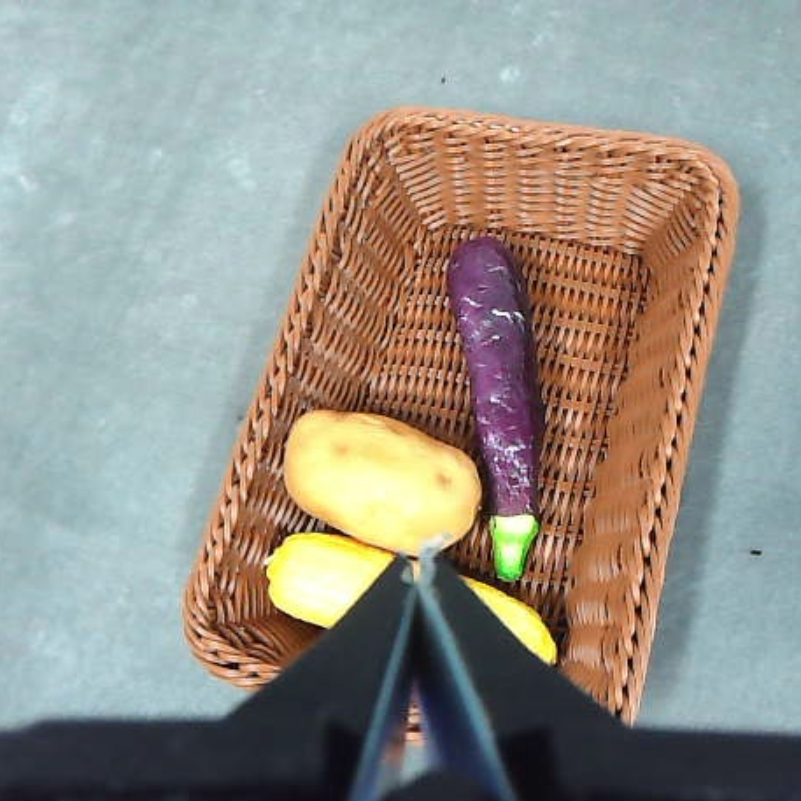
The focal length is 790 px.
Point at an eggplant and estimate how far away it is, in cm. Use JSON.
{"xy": [498, 395], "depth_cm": 37.1}
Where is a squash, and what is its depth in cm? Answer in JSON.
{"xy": [335, 579], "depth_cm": 34.8}
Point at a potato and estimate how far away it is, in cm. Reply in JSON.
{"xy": [381, 479], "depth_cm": 34.2}
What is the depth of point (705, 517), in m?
0.39
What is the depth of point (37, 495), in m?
0.44
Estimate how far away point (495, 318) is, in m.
0.38
